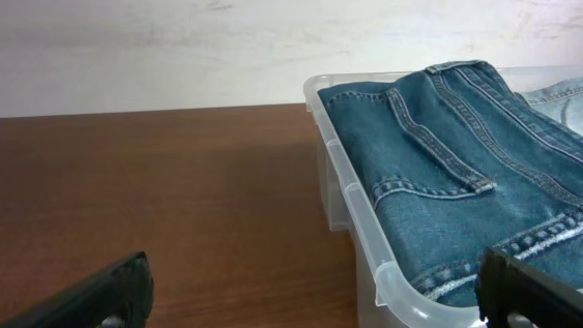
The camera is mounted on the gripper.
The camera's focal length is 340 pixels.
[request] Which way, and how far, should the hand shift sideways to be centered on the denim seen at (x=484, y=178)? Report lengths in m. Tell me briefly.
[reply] Close to 0.106 m to the right.
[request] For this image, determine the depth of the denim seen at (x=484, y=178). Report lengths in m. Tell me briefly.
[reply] I'd say 0.214 m.
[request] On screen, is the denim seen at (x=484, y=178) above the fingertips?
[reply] Yes.
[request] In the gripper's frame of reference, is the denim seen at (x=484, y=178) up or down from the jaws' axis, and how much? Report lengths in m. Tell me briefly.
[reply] It's 0.039 m down in the gripper's frame.
